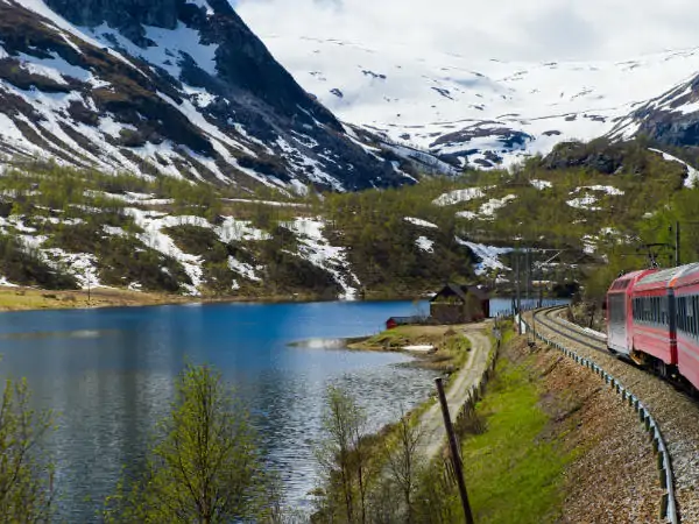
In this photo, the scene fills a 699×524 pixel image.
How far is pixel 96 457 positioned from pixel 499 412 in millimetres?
25757

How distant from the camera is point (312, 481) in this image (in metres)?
48.7

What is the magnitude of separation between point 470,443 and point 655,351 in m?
16.3

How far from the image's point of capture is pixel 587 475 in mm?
29334

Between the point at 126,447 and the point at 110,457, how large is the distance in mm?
2975

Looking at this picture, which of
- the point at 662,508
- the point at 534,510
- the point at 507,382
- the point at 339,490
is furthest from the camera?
the point at 507,382

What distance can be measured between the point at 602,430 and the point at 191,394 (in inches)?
636

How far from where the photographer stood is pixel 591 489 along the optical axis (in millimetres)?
27468

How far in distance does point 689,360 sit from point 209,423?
57.5 feet

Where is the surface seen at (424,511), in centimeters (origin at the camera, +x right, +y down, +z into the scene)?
(308, 1023, 3506)

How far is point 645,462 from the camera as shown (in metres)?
25.4

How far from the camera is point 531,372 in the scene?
223ft

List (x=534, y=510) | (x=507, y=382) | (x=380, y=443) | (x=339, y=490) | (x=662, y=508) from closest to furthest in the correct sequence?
(x=662, y=508), (x=534, y=510), (x=339, y=490), (x=380, y=443), (x=507, y=382)

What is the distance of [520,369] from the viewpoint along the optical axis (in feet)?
242

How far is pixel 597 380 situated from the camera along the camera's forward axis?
150 feet

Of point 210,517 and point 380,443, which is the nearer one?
point 210,517

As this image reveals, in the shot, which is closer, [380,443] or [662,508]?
[662,508]

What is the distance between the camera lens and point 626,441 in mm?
29381

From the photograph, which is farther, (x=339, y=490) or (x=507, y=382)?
(x=507, y=382)

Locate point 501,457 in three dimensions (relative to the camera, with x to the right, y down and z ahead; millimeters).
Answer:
(7600, 9756, 42742)

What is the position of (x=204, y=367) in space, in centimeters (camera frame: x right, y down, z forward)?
(-610, 443, 3624)

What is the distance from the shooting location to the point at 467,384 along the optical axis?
78520 mm

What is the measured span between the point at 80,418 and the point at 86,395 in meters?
11.9
